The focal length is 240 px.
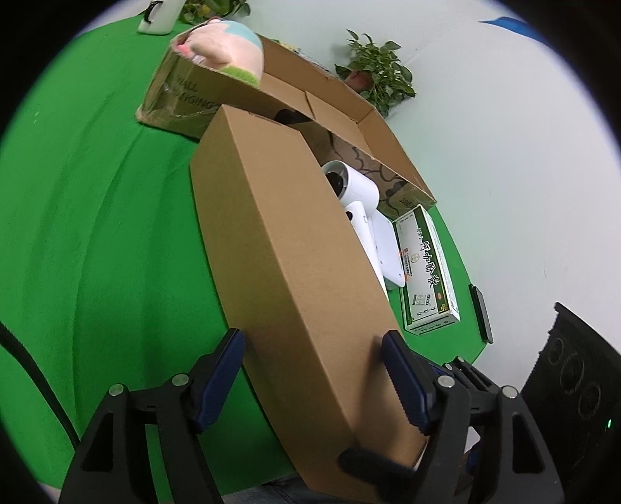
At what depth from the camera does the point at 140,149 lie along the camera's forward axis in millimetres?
134

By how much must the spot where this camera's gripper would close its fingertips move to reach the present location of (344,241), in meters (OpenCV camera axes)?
(0.019, -0.051, 0.010)

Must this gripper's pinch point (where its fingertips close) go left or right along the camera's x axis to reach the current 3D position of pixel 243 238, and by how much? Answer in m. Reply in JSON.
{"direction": "left", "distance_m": 0.035}

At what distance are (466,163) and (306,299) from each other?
86.9 centimetres

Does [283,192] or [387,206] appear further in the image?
[387,206]

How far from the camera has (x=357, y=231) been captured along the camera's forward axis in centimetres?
22.5

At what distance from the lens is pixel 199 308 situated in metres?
0.126

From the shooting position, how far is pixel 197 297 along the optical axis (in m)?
0.128

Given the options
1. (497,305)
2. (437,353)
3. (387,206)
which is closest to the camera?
(437,353)

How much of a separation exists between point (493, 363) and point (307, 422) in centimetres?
75.2

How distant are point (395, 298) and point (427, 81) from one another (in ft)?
3.612

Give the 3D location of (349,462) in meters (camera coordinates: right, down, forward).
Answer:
(0.015, 0.080, 0.075)

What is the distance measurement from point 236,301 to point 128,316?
2.45 inches

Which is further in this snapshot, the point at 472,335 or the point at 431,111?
the point at 431,111

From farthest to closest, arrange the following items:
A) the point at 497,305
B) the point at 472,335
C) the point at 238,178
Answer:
the point at 497,305 → the point at 472,335 → the point at 238,178

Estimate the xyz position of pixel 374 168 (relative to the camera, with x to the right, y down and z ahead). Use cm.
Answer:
(7.4, -12.1, 26.2)

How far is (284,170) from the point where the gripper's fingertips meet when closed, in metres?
0.098

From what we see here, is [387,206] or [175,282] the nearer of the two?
[175,282]

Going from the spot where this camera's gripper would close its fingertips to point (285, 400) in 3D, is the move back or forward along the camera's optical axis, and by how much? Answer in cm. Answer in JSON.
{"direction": "back", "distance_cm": 2.6}

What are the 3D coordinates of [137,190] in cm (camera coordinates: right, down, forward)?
(-11.9, -5.3, 12.4)

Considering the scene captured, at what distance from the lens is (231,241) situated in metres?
0.124

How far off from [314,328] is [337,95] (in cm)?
53.9

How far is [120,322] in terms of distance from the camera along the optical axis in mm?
91

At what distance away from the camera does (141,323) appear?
3.91 inches

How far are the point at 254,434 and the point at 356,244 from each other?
0.133m

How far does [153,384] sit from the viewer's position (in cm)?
9.0

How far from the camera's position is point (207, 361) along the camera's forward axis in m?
0.081
